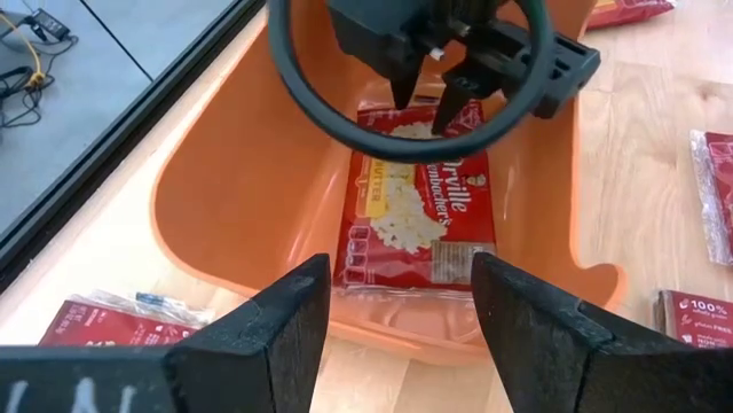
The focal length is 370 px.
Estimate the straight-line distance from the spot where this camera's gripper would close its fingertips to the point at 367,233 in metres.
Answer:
0.141

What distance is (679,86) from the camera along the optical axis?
1.004 feet

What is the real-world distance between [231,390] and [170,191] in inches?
5.24

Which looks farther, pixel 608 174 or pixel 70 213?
pixel 70 213

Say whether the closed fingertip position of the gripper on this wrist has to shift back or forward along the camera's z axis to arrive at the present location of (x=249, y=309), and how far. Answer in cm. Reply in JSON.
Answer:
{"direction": "back", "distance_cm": 3.9}

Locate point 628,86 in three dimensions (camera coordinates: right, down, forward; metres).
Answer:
(0.221, -0.105, 0.313)

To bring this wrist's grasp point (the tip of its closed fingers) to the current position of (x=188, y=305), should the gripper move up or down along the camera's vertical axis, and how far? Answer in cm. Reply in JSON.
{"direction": "down", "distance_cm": 4.6}

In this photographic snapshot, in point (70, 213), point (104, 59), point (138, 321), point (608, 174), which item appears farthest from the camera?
point (104, 59)

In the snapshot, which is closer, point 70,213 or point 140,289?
point 140,289

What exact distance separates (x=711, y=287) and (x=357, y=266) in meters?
0.213

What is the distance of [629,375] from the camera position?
5.1 cm

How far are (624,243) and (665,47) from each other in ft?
0.719

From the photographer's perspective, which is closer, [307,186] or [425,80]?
[307,186]

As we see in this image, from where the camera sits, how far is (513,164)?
0.885ft

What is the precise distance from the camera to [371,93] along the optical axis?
1.053 ft

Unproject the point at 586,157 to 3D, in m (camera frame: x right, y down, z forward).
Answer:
(0.165, -0.040, 0.278)

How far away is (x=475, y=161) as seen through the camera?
267 millimetres

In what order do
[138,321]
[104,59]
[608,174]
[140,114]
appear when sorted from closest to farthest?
[138,321]
[608,174]
[140,114]
[104,59]

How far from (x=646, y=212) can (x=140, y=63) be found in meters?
2.258

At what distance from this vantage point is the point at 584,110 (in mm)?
304

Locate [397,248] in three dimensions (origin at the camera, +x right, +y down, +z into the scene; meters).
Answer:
(0.019, 0.025, 0.242)

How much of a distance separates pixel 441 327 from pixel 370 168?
0.122 meters

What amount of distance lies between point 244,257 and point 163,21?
96.27 inches

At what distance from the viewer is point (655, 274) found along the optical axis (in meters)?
0.227

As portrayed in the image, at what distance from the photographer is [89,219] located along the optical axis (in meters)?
0.303

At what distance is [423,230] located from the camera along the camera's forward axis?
246 millimetres

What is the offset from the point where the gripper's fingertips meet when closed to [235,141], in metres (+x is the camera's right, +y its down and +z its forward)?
(-0.080, -0.055, 0.085)
